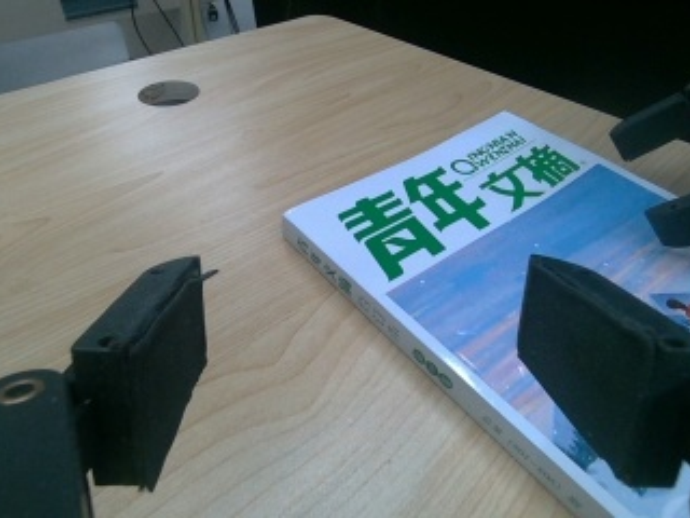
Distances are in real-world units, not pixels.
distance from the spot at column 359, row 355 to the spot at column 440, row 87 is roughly twenty-nine centimetres
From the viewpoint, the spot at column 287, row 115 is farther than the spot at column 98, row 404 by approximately thirty centimetres.
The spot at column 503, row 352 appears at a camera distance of nineteen centimetres.
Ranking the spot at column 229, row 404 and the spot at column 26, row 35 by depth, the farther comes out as the spot at column 26, row 35.
